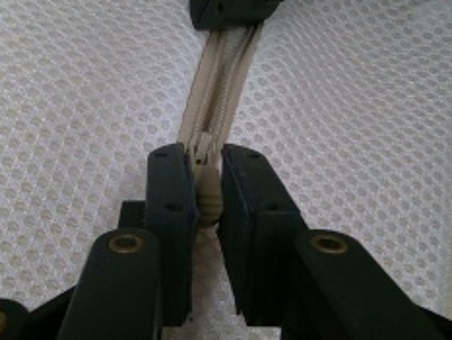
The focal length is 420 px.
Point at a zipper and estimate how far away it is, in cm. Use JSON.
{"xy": [218, 82], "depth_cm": 13.2}
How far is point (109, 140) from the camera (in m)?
0.124
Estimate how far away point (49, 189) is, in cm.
11.7
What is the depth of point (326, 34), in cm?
14.5
